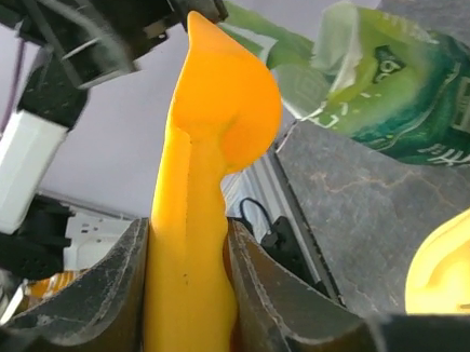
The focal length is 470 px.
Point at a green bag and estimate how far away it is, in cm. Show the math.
Location: (389, 82)
Opposite edges: (353, 139), (403, 18)
Size in pixels = √((403 − 353)² + (139 − 18)²) = 131 px
True size ≈ 11.5 cm
Distance = focal length × true size / size in pixels = 470 × 11.5 / 131 = 41.3 cm
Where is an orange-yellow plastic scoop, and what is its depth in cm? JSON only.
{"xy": [224, 114], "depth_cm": 17.5}
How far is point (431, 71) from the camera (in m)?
0.383
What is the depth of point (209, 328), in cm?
10.3
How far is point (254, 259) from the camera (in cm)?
10.6
